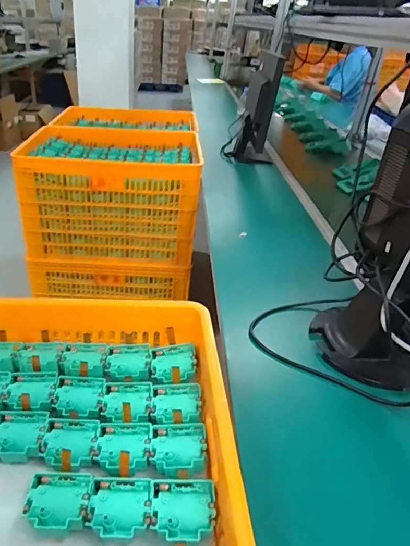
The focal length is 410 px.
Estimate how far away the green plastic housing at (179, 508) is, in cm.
47.1
